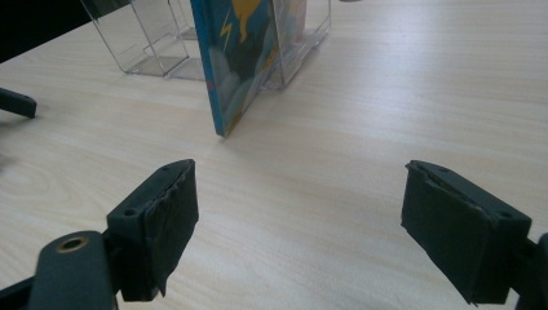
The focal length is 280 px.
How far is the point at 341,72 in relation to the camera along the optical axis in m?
0.28

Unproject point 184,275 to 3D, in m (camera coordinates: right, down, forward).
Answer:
(-0.051, 0.069, 0.159)

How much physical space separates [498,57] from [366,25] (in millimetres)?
151

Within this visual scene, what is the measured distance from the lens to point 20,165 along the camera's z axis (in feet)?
0.87

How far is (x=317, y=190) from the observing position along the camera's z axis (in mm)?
186

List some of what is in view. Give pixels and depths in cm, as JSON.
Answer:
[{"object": "book", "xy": [235, 58], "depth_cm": 21.2}]

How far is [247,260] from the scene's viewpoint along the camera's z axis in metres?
0.16

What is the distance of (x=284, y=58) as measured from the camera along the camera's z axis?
261 millimetres

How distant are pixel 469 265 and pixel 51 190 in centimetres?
28.5

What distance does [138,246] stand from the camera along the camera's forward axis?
0.06 metres

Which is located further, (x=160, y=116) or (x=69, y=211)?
(x=160, y=116)

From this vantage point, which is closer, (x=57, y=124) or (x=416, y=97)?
(x=416, y=97)

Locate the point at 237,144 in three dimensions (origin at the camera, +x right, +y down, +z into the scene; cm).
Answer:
(-3.0, -0.9, 23.3)

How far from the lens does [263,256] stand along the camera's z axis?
159 mm

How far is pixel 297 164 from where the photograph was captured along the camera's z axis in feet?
0.67

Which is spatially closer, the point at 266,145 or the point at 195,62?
the point at 266,145

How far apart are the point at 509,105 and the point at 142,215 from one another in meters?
0.26

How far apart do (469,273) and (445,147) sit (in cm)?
14.9
